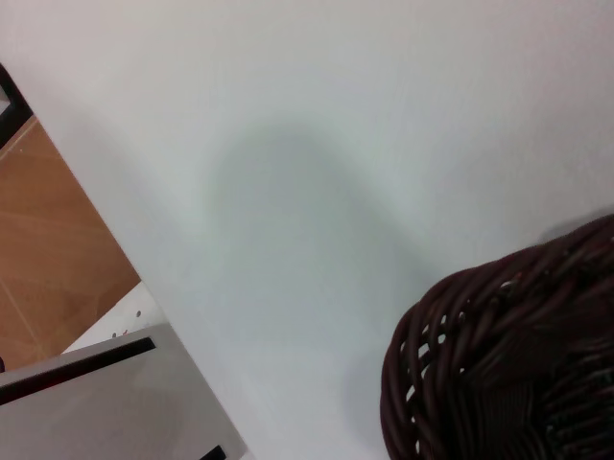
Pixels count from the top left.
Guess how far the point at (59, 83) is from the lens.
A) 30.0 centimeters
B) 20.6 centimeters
A
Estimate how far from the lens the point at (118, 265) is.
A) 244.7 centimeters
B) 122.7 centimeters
B
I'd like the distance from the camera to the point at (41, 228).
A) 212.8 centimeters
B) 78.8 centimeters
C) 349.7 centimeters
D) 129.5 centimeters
D
